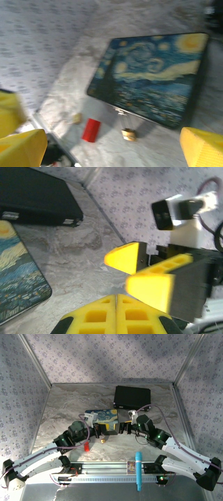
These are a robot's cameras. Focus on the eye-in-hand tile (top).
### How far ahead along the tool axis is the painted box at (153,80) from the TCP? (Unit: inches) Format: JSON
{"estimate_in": 6.3}

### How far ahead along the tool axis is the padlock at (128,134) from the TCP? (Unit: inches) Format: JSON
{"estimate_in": 6.2}

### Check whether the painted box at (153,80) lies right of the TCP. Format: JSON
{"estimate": true}

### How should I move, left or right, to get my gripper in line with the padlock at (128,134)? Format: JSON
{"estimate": "right"}

